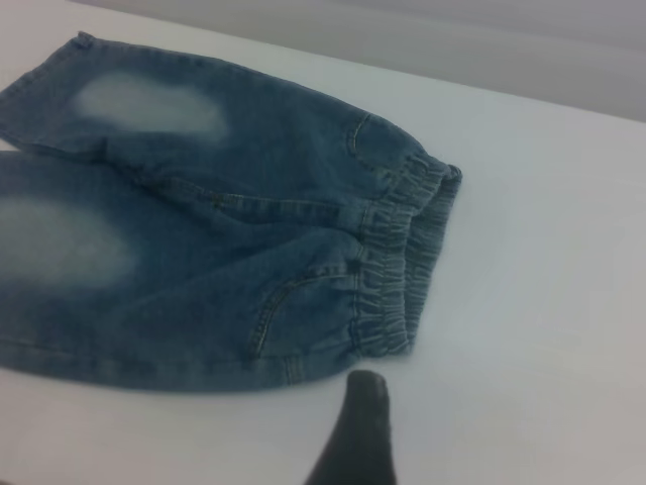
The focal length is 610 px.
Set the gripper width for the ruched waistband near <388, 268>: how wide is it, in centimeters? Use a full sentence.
Side to side, the width of the ruched waistband near <388, 268> is about 6.4 centimeters.
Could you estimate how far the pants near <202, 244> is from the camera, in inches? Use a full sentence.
The estimated depth of the pants near <202, 244> from the camera is 21.2 inches.
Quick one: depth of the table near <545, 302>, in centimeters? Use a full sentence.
The z-distance from the camera to the table near <545, 302> is 52.4 centimeters.
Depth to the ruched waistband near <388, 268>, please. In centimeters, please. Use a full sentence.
Measured from the camera, the ruched waistband near <388, 268> is 51.0 centimeters away.
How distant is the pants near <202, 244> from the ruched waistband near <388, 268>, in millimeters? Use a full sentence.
The straight-line distance between the ruched waistband near <388, 268> and the pants near <202, 244> is 164 millimeters.
